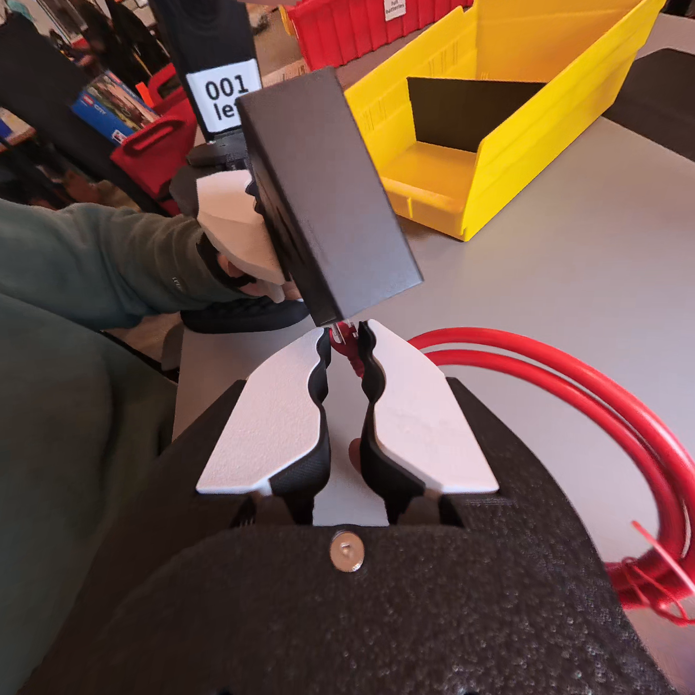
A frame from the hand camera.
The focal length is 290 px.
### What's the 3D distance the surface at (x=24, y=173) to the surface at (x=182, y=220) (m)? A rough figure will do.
3.21 m

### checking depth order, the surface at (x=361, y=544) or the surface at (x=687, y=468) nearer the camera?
The surface at (x=361, y=544)

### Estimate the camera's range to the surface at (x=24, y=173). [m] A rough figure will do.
2.21 m

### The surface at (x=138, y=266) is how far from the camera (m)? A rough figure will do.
0.31 m

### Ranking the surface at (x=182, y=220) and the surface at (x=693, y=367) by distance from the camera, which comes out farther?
The surface at (x=182, y=220)

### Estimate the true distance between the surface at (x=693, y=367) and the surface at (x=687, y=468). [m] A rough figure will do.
0.19 m

